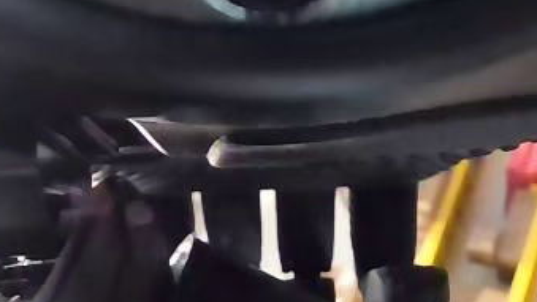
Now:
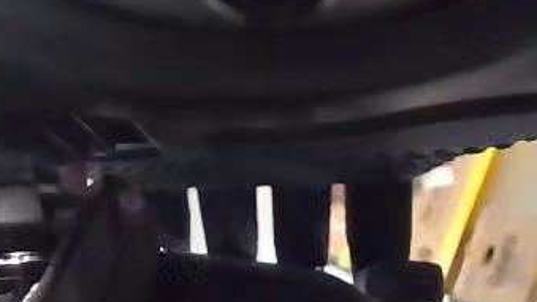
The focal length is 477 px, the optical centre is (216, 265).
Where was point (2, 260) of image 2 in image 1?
moved
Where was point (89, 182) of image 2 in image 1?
moved
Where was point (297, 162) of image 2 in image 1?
on the gripper
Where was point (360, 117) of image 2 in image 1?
on the gripper
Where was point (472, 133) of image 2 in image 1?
on the gripper
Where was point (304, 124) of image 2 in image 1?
on the gripper
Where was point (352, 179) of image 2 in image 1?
on the gripper
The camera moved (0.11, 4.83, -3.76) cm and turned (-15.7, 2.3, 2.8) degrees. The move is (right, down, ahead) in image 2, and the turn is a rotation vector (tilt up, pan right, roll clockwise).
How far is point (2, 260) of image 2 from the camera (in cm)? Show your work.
In image 1: it moved, so can't triangulate
Depth ≈ 6.3 cm
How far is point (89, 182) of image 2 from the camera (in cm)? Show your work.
In image 1: it moved, so can't triangulate
Depth ≈ 6.7 cm
